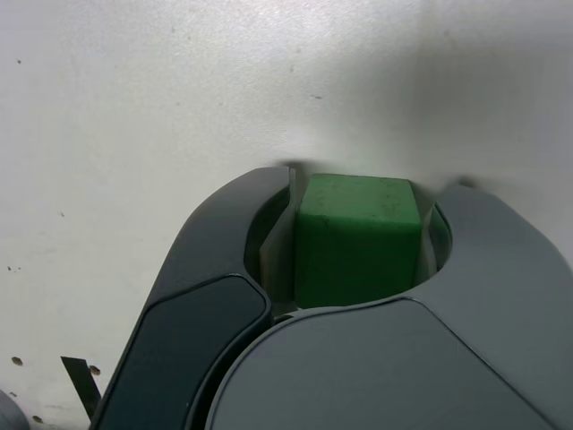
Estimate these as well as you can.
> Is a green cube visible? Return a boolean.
true
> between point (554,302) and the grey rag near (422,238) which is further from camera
I don't see a grey rag.
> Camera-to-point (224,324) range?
6.7 cm
